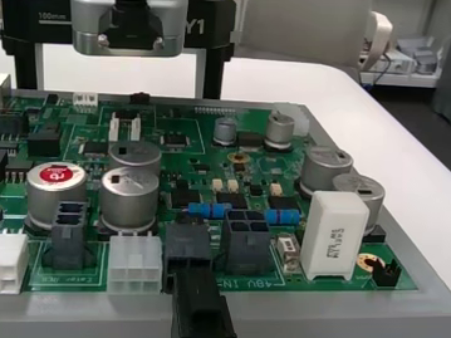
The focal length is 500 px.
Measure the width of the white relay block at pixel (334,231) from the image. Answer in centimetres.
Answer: About 1.5 cm, judging by the image.
